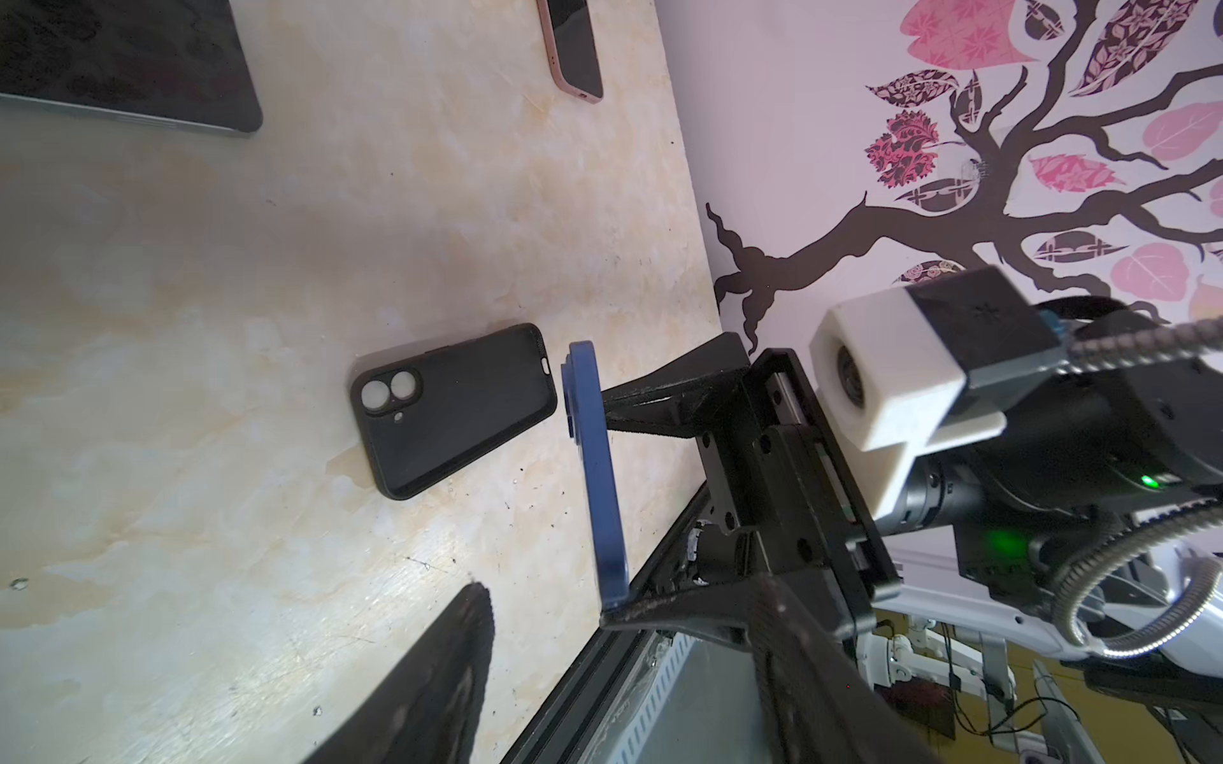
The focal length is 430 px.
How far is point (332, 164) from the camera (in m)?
0.244
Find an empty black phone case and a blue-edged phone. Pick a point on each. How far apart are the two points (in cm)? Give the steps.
Empty black phone case: at (456, 409), depth ≈ 28.7 cm
Blue-edged phone: at (595, 477), depth ≈ 12.7 cm
Offset in the image plane ≈ 10.3 cm
Depth offset = 28.7 − 12.7 = 16.0 cm
Straight-line distance = √(offset in the image plane² + depth offset²) = √(10.3² + 16.0²) = 19.0 cm
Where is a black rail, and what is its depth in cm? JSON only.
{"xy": [595, 682], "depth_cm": 36.9}
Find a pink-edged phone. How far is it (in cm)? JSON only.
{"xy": [577, 54], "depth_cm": 43.0}
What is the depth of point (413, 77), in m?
0.290
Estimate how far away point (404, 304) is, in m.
0.269
